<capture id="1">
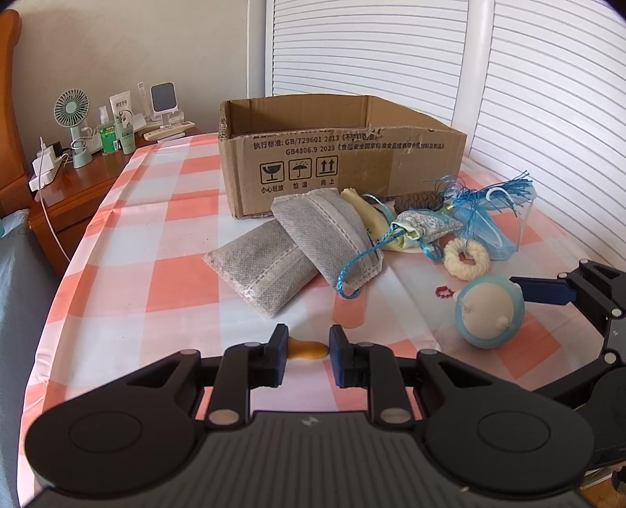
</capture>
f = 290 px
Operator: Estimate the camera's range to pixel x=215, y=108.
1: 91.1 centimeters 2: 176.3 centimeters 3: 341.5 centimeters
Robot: 1
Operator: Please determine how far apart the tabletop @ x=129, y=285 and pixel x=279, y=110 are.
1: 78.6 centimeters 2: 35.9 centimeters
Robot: 2
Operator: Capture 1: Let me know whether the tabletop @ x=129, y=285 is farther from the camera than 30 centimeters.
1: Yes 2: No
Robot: 2
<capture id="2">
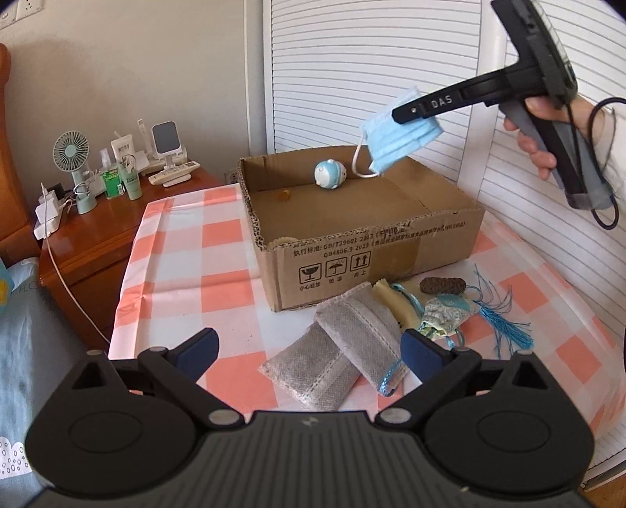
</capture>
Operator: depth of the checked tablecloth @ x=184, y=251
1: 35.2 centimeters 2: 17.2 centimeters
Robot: 1
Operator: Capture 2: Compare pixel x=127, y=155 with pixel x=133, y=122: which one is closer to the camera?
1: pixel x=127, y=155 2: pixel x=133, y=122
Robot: 1
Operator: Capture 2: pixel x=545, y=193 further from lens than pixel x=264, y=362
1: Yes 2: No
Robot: 1
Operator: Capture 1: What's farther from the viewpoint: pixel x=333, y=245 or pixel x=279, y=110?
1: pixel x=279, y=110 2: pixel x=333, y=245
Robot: 1
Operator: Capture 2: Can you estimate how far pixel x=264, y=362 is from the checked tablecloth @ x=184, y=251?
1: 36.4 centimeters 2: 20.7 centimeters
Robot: 2
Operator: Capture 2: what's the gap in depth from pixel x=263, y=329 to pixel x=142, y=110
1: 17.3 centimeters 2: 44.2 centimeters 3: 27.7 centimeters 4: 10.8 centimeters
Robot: 2
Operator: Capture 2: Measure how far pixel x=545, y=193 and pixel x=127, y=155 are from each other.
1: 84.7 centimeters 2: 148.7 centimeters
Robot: 1
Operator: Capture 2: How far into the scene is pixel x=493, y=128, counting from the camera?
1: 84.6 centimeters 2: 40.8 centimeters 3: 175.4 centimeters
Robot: 2
